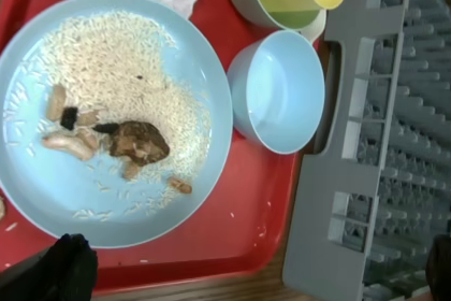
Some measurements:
[request] What's the spacing between the jaw tips and the plate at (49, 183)?
[reply] 19.9 centimetres.
